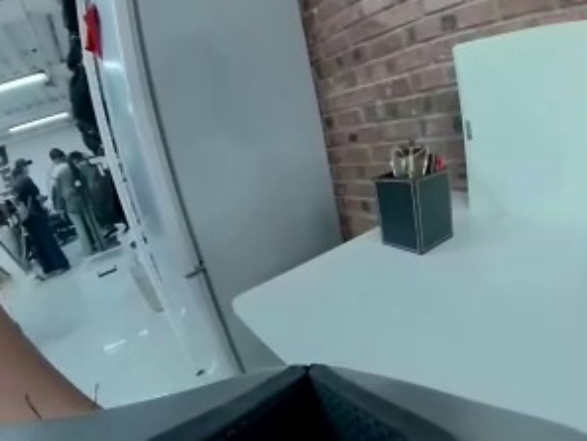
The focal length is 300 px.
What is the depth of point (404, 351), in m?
0.293
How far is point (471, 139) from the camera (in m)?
0.529
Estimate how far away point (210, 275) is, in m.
0.751
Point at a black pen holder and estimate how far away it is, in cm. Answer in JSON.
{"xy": [416, 216], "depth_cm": 42.9}
